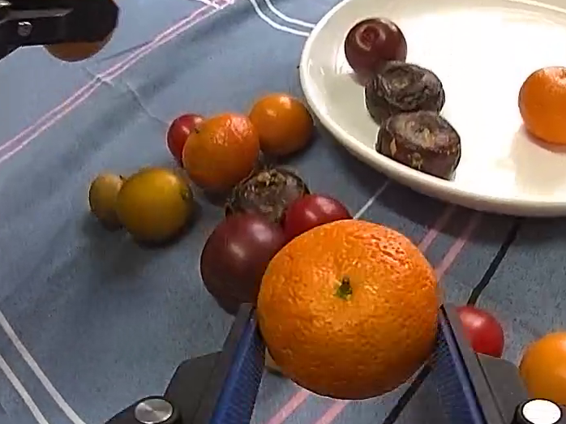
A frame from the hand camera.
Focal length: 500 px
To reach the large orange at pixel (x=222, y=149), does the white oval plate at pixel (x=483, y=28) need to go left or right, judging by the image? Left
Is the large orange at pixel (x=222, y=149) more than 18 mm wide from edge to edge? Yes
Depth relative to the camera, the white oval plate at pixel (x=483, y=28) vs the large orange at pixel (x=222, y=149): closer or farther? Farther
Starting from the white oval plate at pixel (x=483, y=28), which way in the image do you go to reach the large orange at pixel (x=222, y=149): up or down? Down
